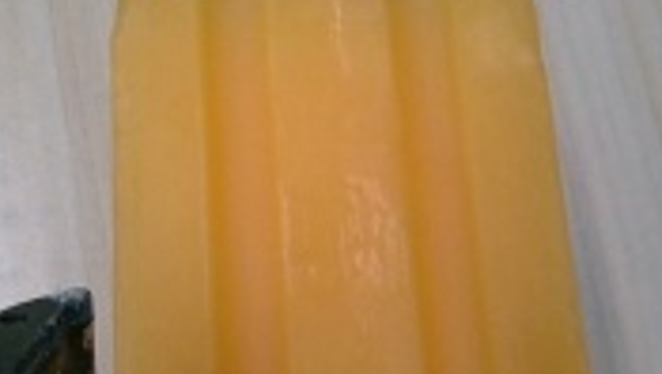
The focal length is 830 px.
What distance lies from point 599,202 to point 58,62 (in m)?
0.152

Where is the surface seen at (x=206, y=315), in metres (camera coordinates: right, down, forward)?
(-0.018, 0.019, 0.120)

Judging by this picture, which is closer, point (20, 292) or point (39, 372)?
point (39, 372)

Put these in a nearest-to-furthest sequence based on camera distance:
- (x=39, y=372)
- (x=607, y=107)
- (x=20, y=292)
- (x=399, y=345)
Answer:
(x=39, y=372) < (x=399, y=345) < (x=20, y=292) < (x=607, y=107)

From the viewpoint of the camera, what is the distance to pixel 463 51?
0.138m

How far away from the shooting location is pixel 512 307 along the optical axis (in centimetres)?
12.4

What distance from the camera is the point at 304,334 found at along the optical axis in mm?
119

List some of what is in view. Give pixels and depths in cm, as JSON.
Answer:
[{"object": "toy", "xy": [357, 296], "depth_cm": 12.2}]

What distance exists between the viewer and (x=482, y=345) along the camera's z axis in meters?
0.122

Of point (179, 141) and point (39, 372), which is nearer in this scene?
point (39, 372)

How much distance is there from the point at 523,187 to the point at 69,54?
0.147 meters

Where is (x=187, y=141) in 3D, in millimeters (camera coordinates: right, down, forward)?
(-23, -7, 130)

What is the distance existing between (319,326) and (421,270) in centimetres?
1.8

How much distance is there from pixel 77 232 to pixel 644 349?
0.494ft

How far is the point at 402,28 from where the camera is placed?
0.139 m

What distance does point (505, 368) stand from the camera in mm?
121

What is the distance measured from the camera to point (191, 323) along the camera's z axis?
4.70 inches

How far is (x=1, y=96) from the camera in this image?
0.224 metres
